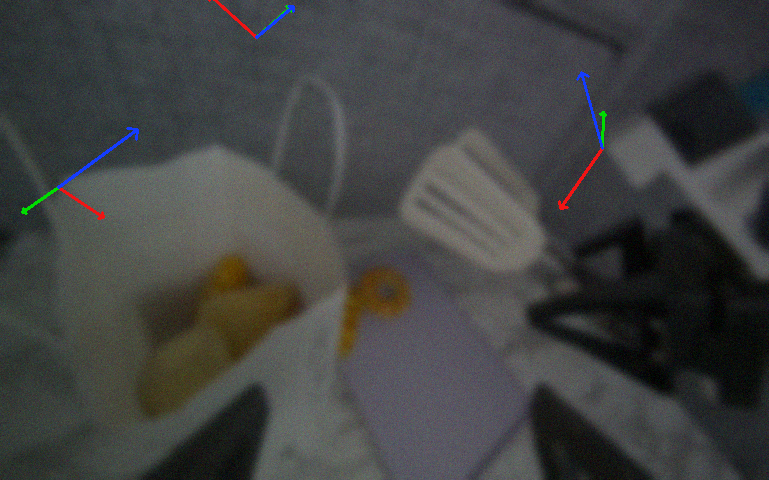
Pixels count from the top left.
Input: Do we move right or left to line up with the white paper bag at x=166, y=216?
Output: left
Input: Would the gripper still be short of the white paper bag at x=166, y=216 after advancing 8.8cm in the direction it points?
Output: yes
